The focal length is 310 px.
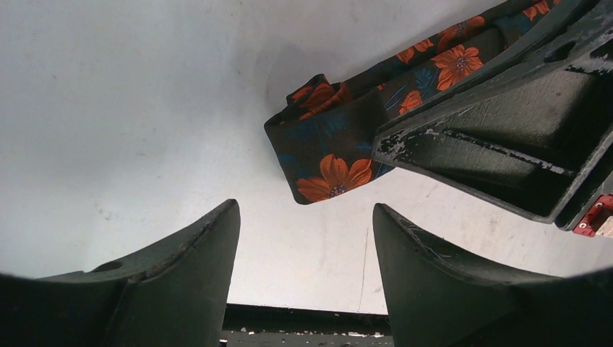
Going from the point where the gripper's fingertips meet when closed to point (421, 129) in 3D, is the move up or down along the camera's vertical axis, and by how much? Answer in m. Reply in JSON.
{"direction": "up", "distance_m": 0.037}

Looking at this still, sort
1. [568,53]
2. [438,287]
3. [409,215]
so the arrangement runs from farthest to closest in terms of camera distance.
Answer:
[409,215] → [568,53] → [438,287]

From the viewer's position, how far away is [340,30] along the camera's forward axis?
0.193m

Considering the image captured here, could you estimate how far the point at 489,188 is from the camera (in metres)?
0.134

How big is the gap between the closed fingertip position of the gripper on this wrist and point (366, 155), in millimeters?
47

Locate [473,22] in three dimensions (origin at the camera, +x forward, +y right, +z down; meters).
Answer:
(0.221, 0.118, -0.109)

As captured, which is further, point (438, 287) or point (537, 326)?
point (438, 287)

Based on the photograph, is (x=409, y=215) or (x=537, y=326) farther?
(x=409, y=215)

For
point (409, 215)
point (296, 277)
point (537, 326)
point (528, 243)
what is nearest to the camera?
point (537, 326)

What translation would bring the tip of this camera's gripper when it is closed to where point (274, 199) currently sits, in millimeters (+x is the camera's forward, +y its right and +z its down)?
(55, -20, -1)

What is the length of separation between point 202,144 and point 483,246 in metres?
0.282

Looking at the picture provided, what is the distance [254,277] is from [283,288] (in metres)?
0.026

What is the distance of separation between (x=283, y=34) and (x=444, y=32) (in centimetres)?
11.7

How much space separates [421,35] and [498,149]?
0.418 ft

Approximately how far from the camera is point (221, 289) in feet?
0.397

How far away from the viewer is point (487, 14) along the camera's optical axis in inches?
8.90

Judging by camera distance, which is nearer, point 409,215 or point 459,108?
point 459,108

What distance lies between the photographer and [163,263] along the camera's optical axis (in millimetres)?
78

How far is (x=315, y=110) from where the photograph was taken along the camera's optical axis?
162 mm

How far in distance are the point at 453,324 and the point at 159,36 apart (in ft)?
0.569

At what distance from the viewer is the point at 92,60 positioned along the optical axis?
5.83 inches

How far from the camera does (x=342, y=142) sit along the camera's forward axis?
6.35 inches

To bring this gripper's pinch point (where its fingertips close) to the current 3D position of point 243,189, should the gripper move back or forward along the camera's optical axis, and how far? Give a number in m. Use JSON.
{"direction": "forward", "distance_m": 0.045}

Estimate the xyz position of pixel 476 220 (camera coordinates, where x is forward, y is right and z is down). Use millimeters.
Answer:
(291, 157, 43)

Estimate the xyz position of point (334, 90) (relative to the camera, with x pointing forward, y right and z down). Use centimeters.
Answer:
(16.8, 1.4, -4.5)

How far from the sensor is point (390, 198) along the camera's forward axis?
0.242 metres

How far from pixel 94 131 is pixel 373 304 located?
0.238 metres
